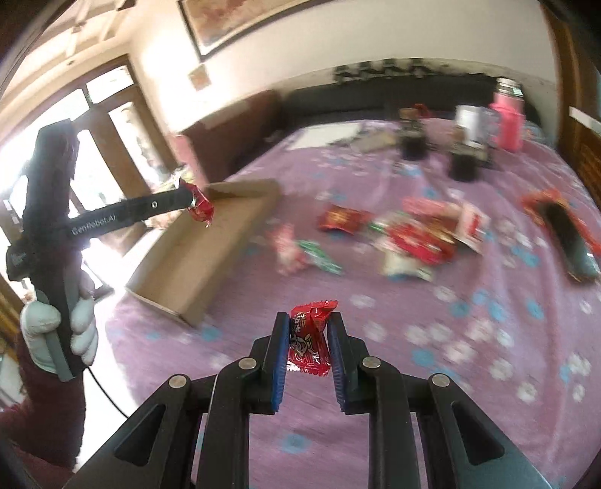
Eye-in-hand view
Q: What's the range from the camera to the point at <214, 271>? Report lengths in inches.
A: 11.5 inches
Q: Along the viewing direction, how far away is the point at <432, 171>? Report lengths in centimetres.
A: 37.0 centimetres
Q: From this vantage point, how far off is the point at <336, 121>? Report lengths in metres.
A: 1.462 metres
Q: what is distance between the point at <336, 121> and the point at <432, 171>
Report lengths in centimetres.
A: 131.2 centimetres
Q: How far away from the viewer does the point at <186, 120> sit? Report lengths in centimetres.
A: 244.5 centimetres
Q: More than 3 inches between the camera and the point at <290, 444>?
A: Yep
